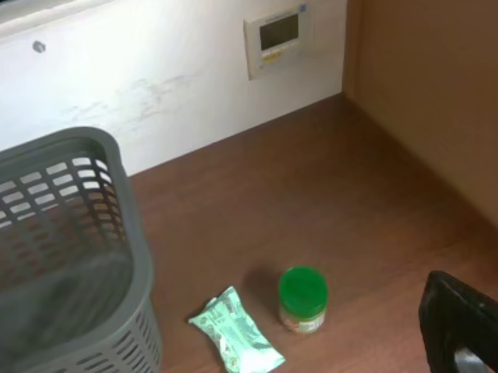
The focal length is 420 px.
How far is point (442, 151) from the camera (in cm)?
72.7
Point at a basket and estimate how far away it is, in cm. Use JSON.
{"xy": [26, 219], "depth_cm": 61.5}
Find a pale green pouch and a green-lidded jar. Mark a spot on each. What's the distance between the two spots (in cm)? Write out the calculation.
Pale green pouch: pixel (236, 341), depth ≈ 57.5 cm
Green-lidded jar: pixel (302, 289), depth ≈ 55.6 cm
Offset in the image plane ≈ 11.9 cm
Depth offset = 57.5 - 55.6 = 1.9 cm
Distance = √(offset in the image plane² + depth offset²) = √(11.9² + 1.9²) = 12.1 cm
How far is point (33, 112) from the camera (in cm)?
69.6
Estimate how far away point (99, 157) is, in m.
0.548
